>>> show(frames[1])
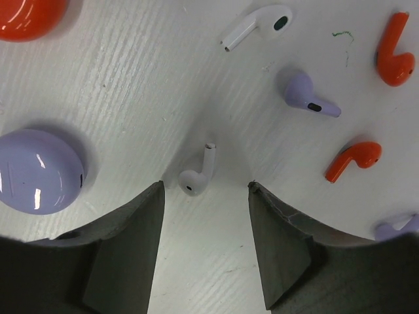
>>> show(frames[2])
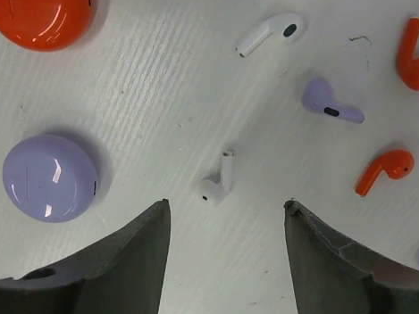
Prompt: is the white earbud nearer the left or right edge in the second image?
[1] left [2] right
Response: [2] right

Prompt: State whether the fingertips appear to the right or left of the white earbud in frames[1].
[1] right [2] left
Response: [2] left

